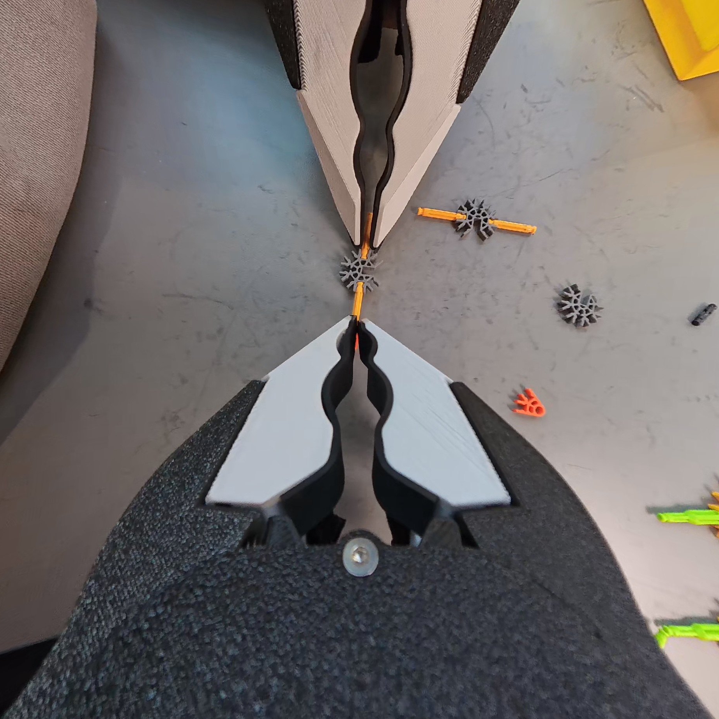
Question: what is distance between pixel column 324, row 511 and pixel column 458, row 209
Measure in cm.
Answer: 16.2

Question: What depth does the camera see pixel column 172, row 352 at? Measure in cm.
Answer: 15.6

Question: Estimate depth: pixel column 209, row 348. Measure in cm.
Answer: 15.7

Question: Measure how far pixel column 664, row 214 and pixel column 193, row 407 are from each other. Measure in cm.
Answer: 27.2

